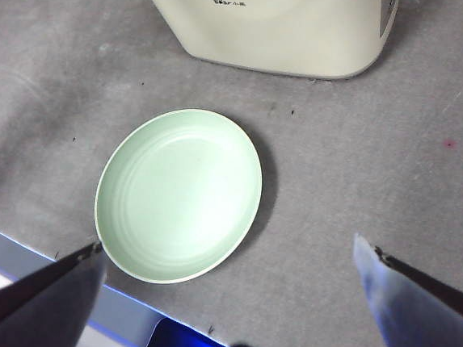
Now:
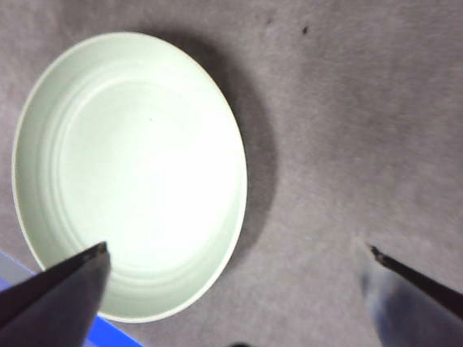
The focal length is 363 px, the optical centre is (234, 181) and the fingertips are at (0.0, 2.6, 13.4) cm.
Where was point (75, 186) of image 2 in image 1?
[137, 204]
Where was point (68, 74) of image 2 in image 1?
[146, 135]
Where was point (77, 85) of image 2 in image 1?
[150, 142]
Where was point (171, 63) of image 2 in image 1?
[217, 125]
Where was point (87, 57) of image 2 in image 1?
[162, 124]
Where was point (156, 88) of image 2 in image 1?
[204, 142]
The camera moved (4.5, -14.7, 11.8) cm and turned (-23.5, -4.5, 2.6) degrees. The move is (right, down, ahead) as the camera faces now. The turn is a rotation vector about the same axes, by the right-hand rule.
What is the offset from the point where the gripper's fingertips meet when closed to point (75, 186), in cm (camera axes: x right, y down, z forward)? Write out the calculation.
Same point in image 1: (137, 204)
Lens distortion: small
Corrected for the turn = (137, 204) rotated by (23.5, 4.5, -2.6) degrees = (160, 55)
Parallax in y = 55 - 186 = -131 px
Pixels from centre = 55 - 181 = -126 px
Depth = (focal length × move down - pixels from centre × move ahead) / parallax = (363 × (-14.7) - (-126) × 11.8) / (-131) = (-5336.1 - (-1486.8)) / (-131) = -3849.3 / (-131) = 29.4 cm
Right of the camera = (x - centre x) × depth / focal length = (75 - 234) × 29.4 / 363 = -12.9 cm
Down from the camera = (y - centre y) × depth / focal length = (186 - 181) × 29.4 / 363 = 0.4 cm
Offset = (right, down, depth) - fingertips = (-12.9, 0.4, 29.4) - (0.0, 2.6, 13.4) = (-12.9, -2.2, 16.0) cm
Between the fingers? no
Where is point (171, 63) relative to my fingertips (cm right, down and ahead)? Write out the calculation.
Same point in image 1: (217, 125)
Lens distortion: small
Corrected for the turn = (217, 125) rotated by (23.5, 4.5, -2.6) degrees = (239, -48)
Parallax in y = -48 - 63 = -111 px
Pixels from centre = -48 - 181 = -229 px
Depth = (focal length × move down - pixels from centre × move ahead) / parallax = (363 × (-14.7) - (-229) × 11.8) / (-111) = (-5336.1 - (-2702.2)) / (-111) = -2633.9 / (-111) = 23.7 cm
Right of the camera = (x - centre x) × depth / focal length = (171 - 234) × 23.7 / 363 = -4.1 cm
Down from the camera = (y - centre y) × depth / focal length = (63 - 181) × 23.7 / 363 = -7.7 cm
Offset = (right, down, depth) - fingertips = (-4.1, -7.7, 23.7) - (0.0, 2.6, 13.4) = (-4.1, -10.3, 10.3) cm
Between the fingers? no
